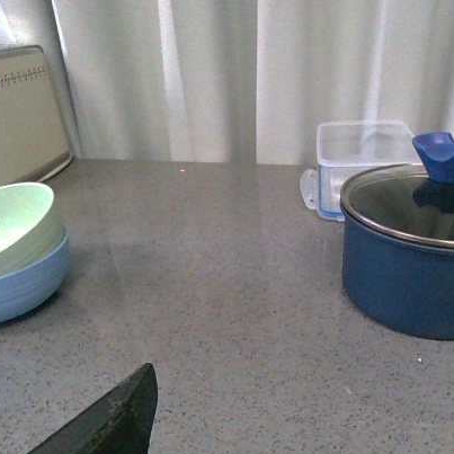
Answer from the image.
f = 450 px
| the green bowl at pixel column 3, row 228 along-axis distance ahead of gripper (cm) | 30.5 |
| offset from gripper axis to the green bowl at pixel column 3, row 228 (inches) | 11.1 left; 3.9 down |
